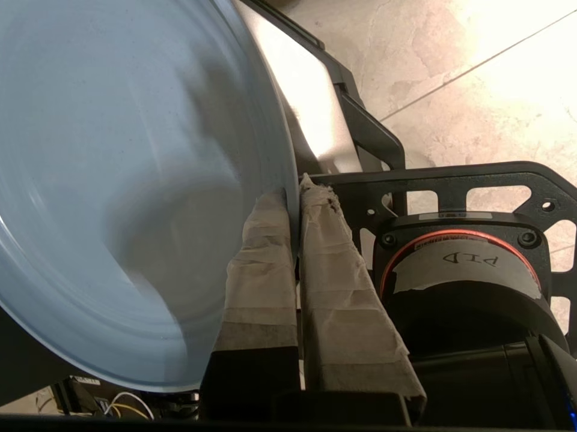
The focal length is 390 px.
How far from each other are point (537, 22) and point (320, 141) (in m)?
0.371

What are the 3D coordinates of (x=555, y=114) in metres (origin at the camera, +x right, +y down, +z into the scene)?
(0.395, -0.150, 0.596)

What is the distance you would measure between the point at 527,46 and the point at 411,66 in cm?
15.7

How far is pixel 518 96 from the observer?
0.601 meters

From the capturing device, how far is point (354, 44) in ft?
2.098

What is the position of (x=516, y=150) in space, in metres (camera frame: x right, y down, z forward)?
(0.357, -0.102, 0.629)

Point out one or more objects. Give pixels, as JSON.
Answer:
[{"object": "light-blue plate", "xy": [74, 179]}]

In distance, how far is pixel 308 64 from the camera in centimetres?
44.8

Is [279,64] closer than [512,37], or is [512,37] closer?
[279,64]

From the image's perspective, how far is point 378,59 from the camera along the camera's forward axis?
0.638 meters

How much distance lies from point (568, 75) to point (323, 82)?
0.380 m

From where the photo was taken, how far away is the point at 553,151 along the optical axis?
61.5cm

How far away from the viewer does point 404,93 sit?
2.119 feet

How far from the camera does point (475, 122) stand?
24.83 inches

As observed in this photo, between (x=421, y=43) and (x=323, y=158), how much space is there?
294 mm

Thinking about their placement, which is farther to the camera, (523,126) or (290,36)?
(523,126)

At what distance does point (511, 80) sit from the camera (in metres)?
0.596

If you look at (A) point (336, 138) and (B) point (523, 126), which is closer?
(A) point (336, 138)
